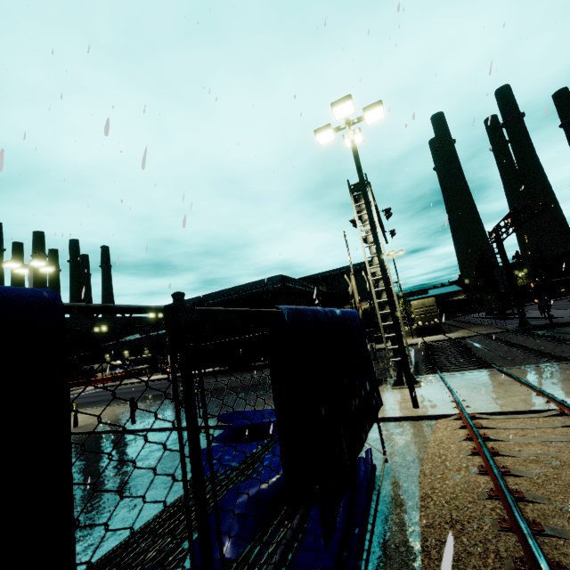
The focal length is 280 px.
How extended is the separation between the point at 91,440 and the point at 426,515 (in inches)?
529

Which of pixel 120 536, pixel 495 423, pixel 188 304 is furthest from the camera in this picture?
pixel 188 304

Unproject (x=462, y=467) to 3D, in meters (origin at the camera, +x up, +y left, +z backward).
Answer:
(-3.24, -3.16, -5.07)

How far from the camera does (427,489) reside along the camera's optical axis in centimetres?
475

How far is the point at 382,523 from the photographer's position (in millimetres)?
4199

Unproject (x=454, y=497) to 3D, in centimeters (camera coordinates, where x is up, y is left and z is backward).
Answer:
(-323, -258, -433)

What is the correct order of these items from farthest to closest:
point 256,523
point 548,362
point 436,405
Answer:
point 548,362 > point 436,405 > point 256,523

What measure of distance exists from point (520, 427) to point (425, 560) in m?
4.60

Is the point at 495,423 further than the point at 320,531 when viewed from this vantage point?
Yes

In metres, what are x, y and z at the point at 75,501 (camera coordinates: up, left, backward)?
(-5.05, 4.89, -6.64)

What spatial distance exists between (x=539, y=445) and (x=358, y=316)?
4086mm

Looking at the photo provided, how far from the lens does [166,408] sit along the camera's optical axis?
619 inches

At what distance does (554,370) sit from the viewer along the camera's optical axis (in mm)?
9898

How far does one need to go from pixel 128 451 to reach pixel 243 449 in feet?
15.3

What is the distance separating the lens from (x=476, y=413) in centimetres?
739

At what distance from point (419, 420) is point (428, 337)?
80.6 ft

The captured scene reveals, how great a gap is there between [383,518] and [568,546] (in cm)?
211

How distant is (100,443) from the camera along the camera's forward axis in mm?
11320

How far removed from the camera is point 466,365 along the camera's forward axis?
45.9 feet

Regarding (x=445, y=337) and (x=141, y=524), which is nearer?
(x=141, y=524)

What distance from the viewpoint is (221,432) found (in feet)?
33.0

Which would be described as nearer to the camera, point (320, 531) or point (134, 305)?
point (134, 305)

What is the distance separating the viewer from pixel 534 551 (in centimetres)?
288
